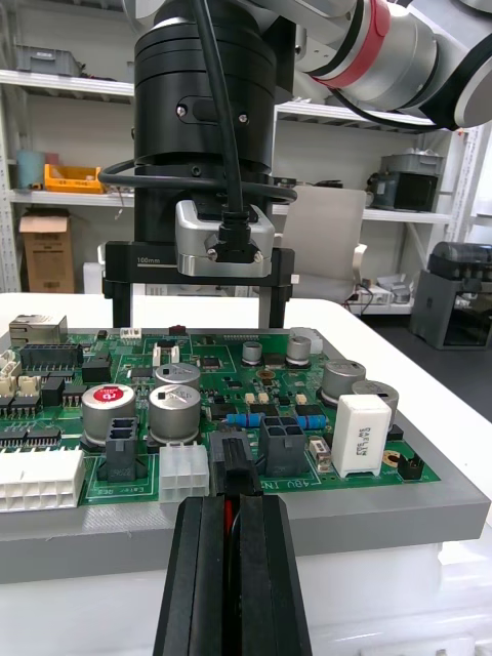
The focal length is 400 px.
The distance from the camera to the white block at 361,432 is 12.9 centimetres.
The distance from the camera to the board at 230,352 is 22.9 centimetres.
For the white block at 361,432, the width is 1.7 centimetres.
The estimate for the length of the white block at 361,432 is 2.6 centimetres.
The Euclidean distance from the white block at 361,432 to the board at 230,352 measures 11.1 centimetres.
